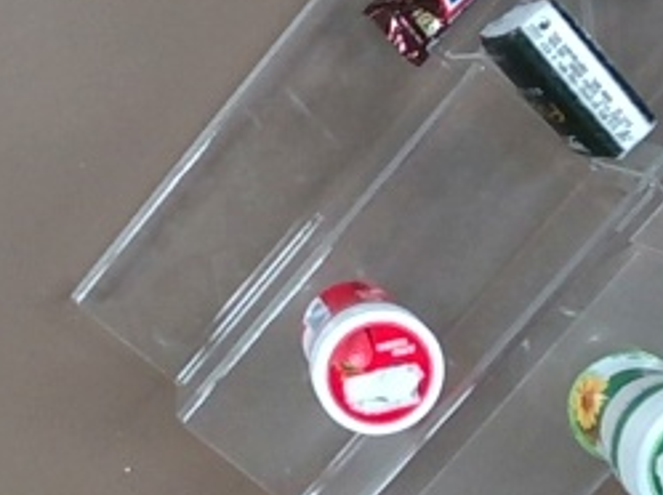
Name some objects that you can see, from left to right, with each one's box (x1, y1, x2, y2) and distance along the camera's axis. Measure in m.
- red and white container: [304, 279, 445, 436]; 0.398 m
- chocolate candy bar: [482, 0, 655, 160]; 0.421 m

